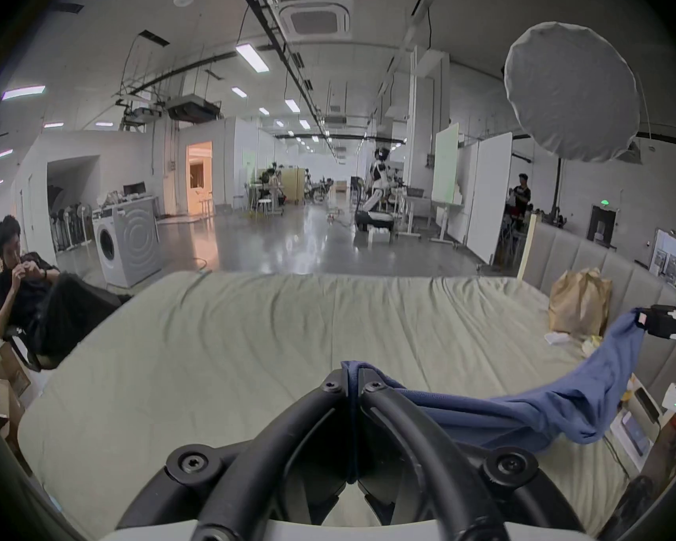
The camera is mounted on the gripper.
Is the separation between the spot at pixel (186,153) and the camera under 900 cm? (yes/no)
Yes.
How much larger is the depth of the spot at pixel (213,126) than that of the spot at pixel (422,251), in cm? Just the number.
216
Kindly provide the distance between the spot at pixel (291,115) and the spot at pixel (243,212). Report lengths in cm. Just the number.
367
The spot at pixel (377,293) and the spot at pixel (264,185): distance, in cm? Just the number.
582
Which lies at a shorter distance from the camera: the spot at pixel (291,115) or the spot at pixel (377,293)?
spot at pixel (377,293)
